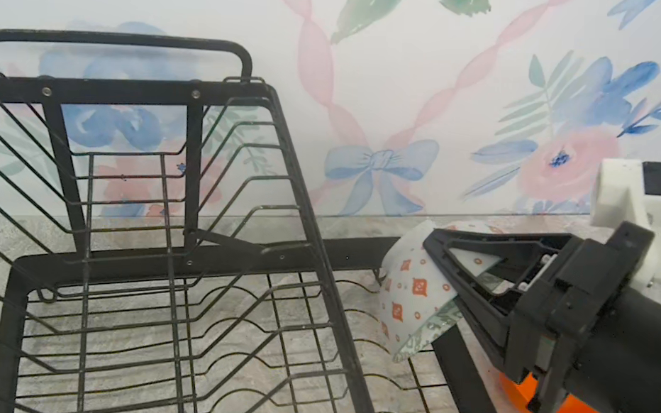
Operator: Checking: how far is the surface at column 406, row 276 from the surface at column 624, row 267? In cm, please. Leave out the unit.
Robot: 11.8
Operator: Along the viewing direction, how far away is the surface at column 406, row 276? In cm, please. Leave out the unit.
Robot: 30.8
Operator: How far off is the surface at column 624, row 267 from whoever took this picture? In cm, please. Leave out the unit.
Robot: 22.4
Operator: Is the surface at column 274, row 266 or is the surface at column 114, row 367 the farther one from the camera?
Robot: surface at column 274, row 266
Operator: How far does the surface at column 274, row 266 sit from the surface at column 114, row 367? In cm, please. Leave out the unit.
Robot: 18.3
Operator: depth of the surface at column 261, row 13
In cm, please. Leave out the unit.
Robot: 44.2
